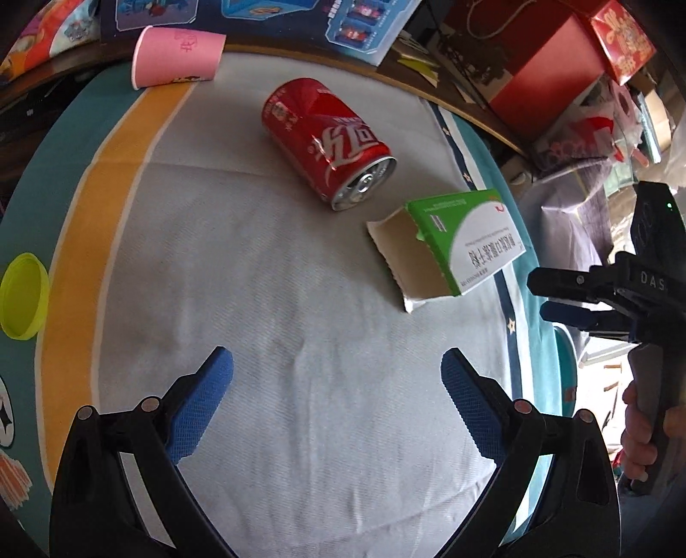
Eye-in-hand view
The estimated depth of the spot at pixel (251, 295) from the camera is 14.1cm.
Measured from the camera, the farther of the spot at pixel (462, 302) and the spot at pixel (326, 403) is the spot at pixel (462, 302).
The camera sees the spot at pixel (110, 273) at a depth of 11.2cm.
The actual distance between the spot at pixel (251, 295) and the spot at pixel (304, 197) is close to 7.9cm.
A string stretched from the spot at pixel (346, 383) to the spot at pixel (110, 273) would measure 15.5cm.
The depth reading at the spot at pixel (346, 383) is 14.3cm.
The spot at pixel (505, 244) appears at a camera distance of 20.0cm.
